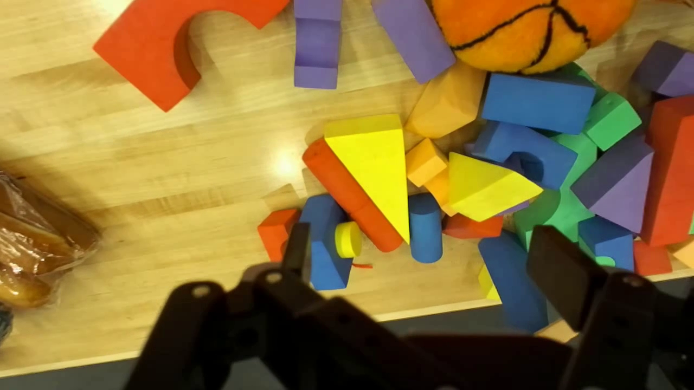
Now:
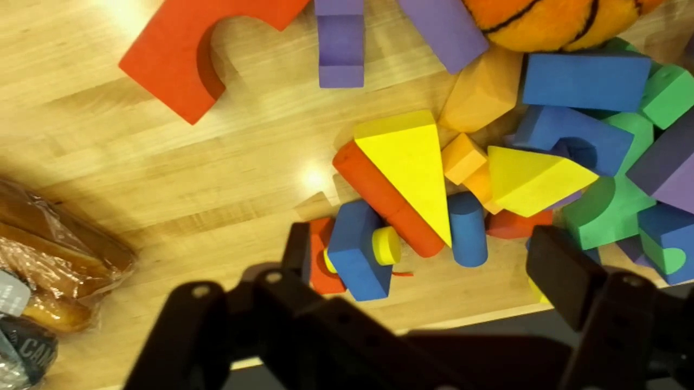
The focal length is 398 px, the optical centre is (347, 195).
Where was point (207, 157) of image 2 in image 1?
[179, 143]
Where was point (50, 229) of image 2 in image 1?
[12, 205]
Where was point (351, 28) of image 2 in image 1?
[328, 32]
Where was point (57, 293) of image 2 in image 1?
[17, 269]
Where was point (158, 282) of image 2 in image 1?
[121, 261]
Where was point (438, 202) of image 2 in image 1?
[399, 202]
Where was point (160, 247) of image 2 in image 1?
[125, 227]
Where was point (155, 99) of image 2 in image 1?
[129, 83]
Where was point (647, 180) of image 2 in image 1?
[587, 194]
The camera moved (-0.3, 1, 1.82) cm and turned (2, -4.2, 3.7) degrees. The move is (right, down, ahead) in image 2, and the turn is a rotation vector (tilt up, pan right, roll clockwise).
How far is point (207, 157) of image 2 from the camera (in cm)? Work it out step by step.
Match in image 1: (179, 143)
Lens distortion: small
Without the rotation = (179, 143) rotated by (-2, 4.2, -3.7) degrees = (210, 168)
Parallax in y = 168 - 157 = 11 px
Pixels from centre = 168 - 195 = -27 px
Depth = (focal length × move down - pixels from centre × move ahead) / parallax = (398 × 1 - (-27) × 1.82) / 11 = (398 - (-49.14)) / 11 = 447.14 / 11 = 40.6 cm
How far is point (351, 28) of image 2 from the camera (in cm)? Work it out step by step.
Match in image 1: (328, 32)
Lens distortion: small
Without the rotation = (328, 32) rotated by (-2, 4.2, -3.7) degrees = (347, 49)
Parallax in y = 49 - 28 = 21 px
Pixels from centre = 49 - 195 = -146 px
Depth = (focal length × move down - pixels from centre × move ahead) / parallax = (398 × 1 - (-146) × 1.82) / 21 = (398 - (-265.72)) / 21 = 663.72 / 21 = 31.6 cm
